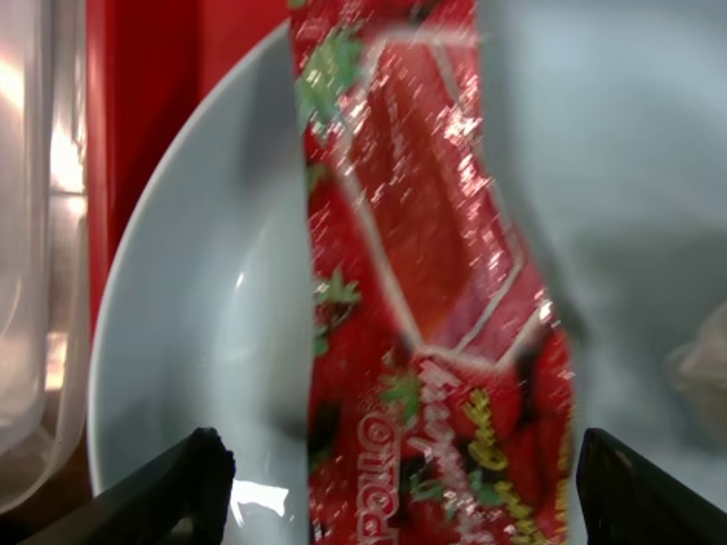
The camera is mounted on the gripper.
Measured at the fingertips, my distance to the wrapper @ (441, 397) is 14 mm.
